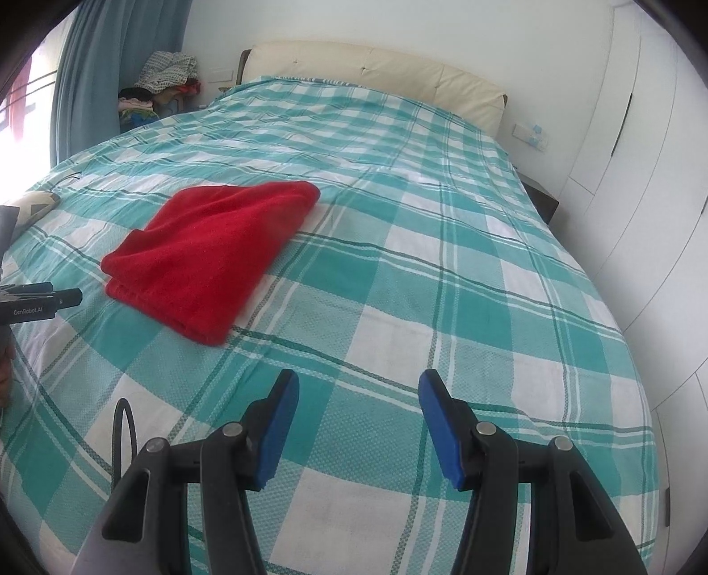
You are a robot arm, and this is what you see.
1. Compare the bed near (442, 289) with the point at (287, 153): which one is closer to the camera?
the bed near (442, 289)
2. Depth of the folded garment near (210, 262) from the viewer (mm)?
250 millimeters
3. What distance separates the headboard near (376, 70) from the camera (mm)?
1194 millimeters
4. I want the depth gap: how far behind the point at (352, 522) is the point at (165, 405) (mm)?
32 millimeters
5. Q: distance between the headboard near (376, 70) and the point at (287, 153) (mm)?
1105 millimeters
